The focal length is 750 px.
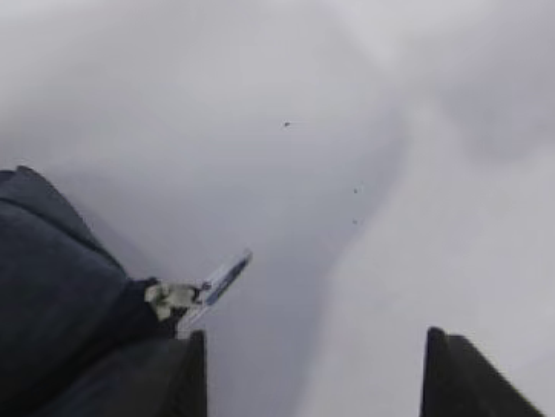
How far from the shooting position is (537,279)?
276 millimetres

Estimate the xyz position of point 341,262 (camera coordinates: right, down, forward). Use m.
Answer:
(0.024, 0.021, 0.286)

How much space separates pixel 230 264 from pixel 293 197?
0.117 feet

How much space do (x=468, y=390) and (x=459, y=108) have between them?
0.682ft

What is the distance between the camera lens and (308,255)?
0.290 meters

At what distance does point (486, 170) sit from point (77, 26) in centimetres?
16.6

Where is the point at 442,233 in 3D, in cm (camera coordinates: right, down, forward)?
(6.2, 1.0, 28.0)

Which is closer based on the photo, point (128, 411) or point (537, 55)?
point (128, 411)

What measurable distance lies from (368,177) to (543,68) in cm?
8.1

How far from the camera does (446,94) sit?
28.9 cm

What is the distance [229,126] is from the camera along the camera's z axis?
0.295 meters

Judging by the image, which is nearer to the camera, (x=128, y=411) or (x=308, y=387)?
(x=128, y=411)

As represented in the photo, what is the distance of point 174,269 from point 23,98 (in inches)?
3.33

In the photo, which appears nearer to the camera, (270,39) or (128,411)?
(128,411)

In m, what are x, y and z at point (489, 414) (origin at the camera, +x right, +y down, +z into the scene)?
(0.025, 0.025, 0.089)

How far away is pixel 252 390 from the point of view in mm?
282

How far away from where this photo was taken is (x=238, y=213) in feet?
0.963

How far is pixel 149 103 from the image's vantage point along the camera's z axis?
295 millimetres

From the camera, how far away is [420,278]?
0.279 metres

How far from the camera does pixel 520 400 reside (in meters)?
0.093

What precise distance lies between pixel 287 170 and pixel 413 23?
7.6cm
